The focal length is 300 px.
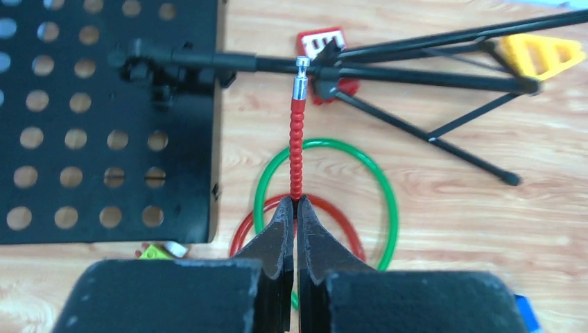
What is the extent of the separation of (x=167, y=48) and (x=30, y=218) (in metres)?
0.228

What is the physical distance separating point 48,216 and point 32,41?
20.4cm

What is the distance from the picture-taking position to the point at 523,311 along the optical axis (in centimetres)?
36.3

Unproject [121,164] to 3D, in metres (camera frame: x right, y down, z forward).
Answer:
(-0.199, -0.005, 0.333)

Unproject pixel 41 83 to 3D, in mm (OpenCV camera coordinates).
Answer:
(-292, -97, 334)

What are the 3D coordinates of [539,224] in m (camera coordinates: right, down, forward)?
(0.349, 0.080, 0.430)

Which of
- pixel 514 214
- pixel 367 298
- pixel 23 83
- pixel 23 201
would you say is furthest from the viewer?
pixel 514 214

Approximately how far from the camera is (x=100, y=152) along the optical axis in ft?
1.087

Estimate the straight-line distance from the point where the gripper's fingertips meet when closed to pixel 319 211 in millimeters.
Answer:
250

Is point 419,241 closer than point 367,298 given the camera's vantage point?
No

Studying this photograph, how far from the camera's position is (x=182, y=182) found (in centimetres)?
34.0

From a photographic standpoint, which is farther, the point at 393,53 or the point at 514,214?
the point at 514,214

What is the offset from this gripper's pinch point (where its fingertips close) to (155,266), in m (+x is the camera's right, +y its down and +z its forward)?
(-0.015, -0.006, -0.115)

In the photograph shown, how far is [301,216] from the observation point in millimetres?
117

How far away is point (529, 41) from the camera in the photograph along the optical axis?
0.490m

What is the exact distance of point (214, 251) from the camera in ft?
1.203

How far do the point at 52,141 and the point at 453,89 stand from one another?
537mm

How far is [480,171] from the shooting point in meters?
0.437

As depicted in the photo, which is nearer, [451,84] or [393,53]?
[393,53]

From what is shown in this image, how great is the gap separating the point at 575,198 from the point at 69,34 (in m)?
0.725

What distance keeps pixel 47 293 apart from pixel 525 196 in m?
0.635

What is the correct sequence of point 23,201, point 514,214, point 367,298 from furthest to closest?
point 514,214
point 23,201
point 367,298

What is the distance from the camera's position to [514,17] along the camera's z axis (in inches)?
20.32

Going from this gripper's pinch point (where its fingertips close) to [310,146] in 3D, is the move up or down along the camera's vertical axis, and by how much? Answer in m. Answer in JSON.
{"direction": "up", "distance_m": 0.048}

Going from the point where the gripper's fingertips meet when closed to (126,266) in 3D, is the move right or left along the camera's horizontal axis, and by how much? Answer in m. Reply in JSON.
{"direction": "left", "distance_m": 0.019}

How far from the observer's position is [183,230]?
12.97 inches

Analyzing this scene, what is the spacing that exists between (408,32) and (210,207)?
0.406 meters
